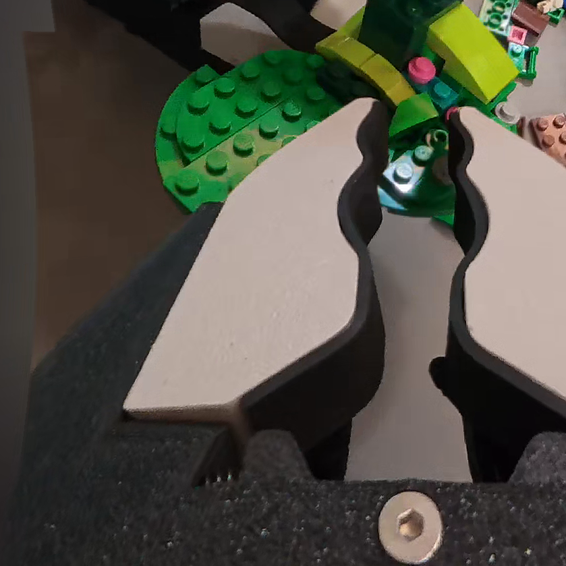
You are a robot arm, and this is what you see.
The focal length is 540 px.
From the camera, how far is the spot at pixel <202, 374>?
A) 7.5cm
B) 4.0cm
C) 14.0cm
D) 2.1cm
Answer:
A) 7.5cm
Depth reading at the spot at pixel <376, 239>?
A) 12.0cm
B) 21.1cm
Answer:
B) 21.1cm
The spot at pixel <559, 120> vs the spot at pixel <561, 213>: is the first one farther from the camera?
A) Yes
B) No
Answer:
A) Yes
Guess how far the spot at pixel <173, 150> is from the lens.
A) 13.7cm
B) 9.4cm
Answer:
A) 13.7cm
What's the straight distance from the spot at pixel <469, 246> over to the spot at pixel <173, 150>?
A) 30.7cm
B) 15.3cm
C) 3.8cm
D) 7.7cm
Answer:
D) 7.7cm
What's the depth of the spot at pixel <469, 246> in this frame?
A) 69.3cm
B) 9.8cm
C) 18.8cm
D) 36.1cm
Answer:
B) 9.8cm
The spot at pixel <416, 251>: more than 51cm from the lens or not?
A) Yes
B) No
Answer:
B) No
